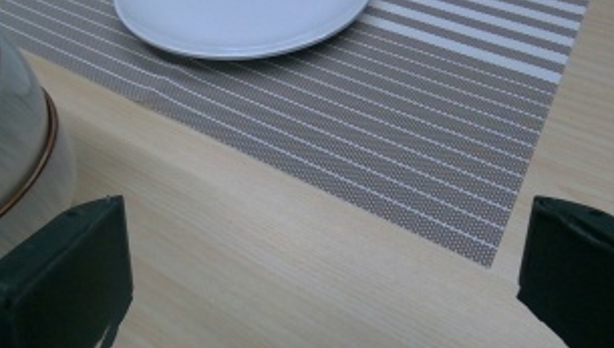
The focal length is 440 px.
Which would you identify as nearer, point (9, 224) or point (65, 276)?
point (65, 276)

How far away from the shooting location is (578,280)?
7.8 cm

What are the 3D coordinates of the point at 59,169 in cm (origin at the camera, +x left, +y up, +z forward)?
(10.7, 0.2, 18.3)

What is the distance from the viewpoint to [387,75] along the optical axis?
0.299m

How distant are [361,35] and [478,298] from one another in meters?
0.205

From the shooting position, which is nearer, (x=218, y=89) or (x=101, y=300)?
(x=101, y=300)

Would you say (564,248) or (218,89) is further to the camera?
(218,89)

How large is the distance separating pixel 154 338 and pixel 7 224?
7.7 cm

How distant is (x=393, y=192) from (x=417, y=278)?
5.0 cm

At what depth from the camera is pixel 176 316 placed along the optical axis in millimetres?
197

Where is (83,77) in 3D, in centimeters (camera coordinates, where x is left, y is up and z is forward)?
(15.6, 6.7, 29.8)

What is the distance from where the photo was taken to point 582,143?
0.861 feet

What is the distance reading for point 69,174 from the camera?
195mm

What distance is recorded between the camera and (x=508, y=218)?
0.756 ft

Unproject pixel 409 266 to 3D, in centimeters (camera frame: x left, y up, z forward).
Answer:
(-4.9, -4.5, 21.3)

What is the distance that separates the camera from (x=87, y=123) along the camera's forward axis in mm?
271

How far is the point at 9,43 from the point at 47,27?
20.2cm

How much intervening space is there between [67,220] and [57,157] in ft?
0.409

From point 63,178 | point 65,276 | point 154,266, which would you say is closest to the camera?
point 65,276

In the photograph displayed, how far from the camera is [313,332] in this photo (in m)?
0.193

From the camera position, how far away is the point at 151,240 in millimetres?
221

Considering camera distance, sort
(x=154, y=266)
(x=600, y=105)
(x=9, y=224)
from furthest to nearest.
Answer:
(x=600, y=105) → (x=154, y=266) → (x=9, y=224)

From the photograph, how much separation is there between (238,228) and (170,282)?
43 millimetres
